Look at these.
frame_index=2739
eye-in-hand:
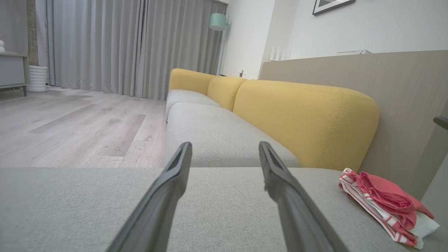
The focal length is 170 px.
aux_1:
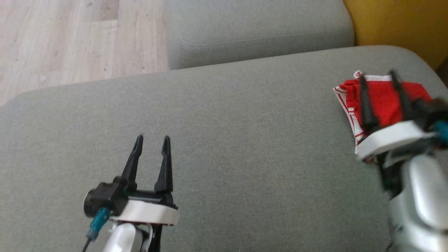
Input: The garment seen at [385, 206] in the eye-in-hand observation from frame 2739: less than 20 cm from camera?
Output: No.
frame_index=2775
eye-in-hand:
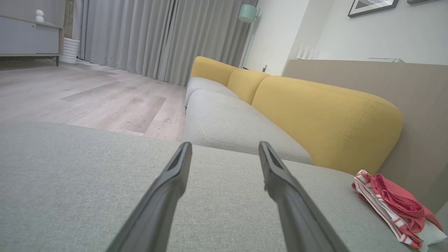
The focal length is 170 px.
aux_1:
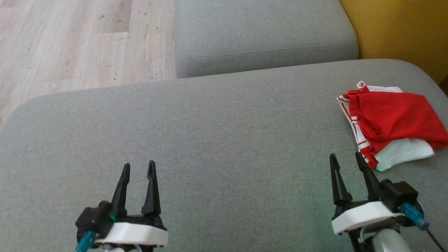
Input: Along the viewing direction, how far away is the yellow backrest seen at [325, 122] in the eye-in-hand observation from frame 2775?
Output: 81.8 cm.
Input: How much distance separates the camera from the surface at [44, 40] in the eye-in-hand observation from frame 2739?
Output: 265.3 cm.
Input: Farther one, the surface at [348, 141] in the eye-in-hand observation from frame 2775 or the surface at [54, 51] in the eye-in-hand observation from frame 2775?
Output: The surface at [54, 51] in the eye-in-hand observation from frame 2775.
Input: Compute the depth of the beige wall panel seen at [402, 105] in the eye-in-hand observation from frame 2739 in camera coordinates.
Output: 70.9 cm.
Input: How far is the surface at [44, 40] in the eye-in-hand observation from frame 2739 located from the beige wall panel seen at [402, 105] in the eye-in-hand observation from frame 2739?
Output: 447.2 cm.
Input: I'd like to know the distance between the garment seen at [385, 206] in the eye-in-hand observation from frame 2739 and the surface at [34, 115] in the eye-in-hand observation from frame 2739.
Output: 241.4 cm.
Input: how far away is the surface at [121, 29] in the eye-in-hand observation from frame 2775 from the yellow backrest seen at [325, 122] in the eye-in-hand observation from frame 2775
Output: 377.3 cm.
